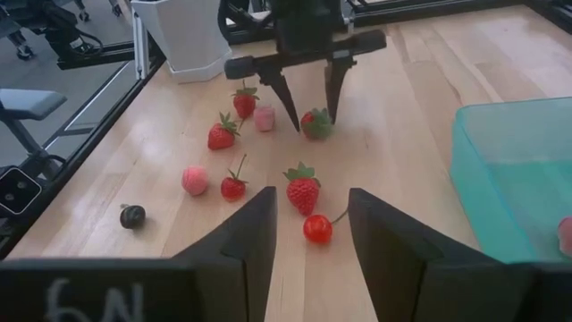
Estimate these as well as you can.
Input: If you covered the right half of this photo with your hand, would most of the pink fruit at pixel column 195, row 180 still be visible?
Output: yes
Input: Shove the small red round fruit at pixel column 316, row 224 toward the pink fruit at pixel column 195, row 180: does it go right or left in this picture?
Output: left
